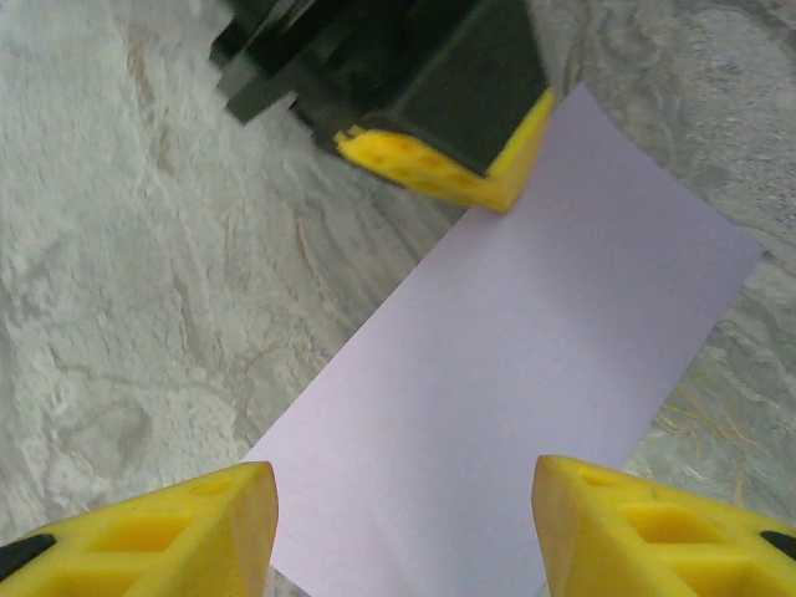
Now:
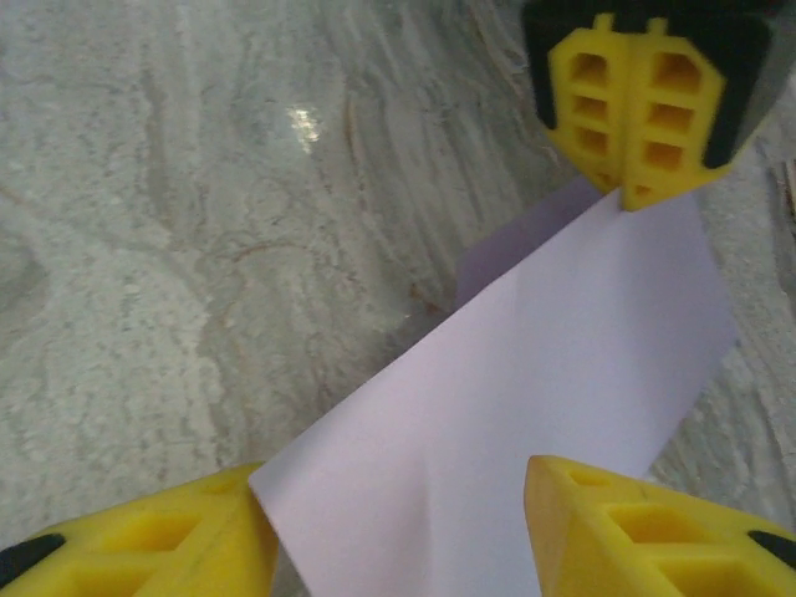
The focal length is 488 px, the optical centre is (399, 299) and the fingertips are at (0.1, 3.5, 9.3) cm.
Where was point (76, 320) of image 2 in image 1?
[168, 439]
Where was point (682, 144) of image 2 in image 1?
[457, 171]
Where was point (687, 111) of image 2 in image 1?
[430, 156]
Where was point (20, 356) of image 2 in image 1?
[147, 467]
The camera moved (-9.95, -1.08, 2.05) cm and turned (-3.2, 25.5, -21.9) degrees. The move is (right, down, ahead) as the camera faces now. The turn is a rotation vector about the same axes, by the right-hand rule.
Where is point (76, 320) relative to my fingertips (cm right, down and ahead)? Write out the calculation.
Same point in image 1: (168, 439)
Lens distortion: small
Without the rotation = (168, 439) rotated by (3.2, -25.5, 21.9) degrees = (-245, 275)
Shift in x = -245 - 76 = -321 px
Pixels from centre = -245 - 399 = -644 px
Depth = (focal length * move right - pixels from centre * move ahead) / shift = (488 * (-9.95) - (-644) * 2.05) / (-321) = (-4855.6 - (-1320.2)) / (-321) = -3535.4 / (-321) = 11.0 cm
Right of the camera = (x - centre x) * depth / focal length = (76 - 399) * 11.0 / 488 = -7.3 cm
Down from the camera = (y - centre y) * depth / focal length = (320 - 299) * 11.0 / 488 = 0.5 cm
From the fingertips = (right, down, depth) - fingertips = (-7.3, 0.5, 11.0) - (0.1, 3.5, 9.3) = (-7.4, -3.0, 1.7) cm
Between the fingers? no
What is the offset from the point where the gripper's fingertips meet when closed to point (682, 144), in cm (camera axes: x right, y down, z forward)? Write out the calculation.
Same point in image 1: (457, 171)
Lens distortion: small
Without the rotation = (457, 171) rotated by (3.2, -25.5, 21.9) degrees = (291, 128)
Shift in x = 291 - 682 = -391 px
Pixels from centre = 291 - 399 = -108 px
Depth = (focal length * move right - pixels from centre * move ahead) / shift = (488 * (-9.95) - (-108) * 2.05) / (-391) = (-4855.6 - (-221.4)) / (-391) = -4634.2 / (-391) = 11.9 cm
Right of the camera = (x - centre x) * depth / focal length = (682 - 399) * 11.9 / 488 = 6.9 cm
Down from the camera = (y - centre y) * depth / focal length = (144 - 299) * 11.9 / 488 = -3.8 cm
From the fingertips = (right, down, depth) - fingertips = (6.9, -3.8, 11.9) - (0.1, 3.5, 9.3) = (6.8, -7.3, 2.6) cm
Between the fingers? no
